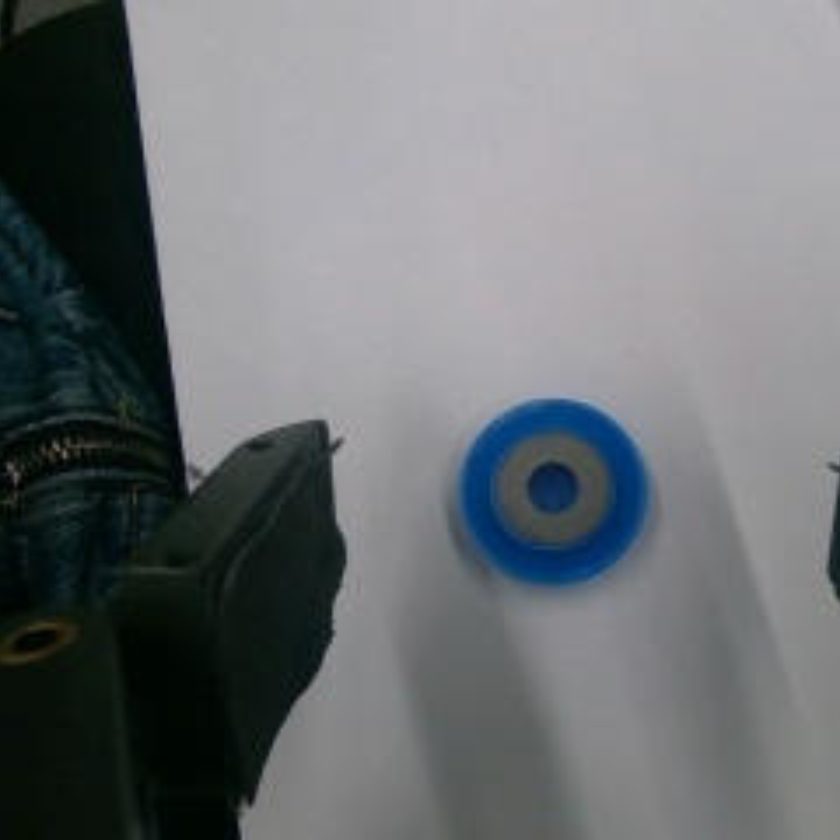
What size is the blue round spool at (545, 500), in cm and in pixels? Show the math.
Physical span: about 2.8 cm
Opposite edges: (490, 556), (618, 427)
Span in the image = sqrt((618 - 490)^2 + (556 - 427)^2) = 182 px
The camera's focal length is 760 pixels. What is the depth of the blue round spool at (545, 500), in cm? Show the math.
Distance = focal length * physical span / span in the image = 760 * 2.8 / 182 = 11.7 cm
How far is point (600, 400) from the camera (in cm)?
12.9
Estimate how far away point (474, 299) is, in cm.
13.4
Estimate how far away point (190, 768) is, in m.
0.064
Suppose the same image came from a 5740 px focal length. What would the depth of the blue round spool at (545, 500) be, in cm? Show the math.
Distance = focal length * physical span / span in the image = 5740 * 2.8 / 182 = 88.3 cm
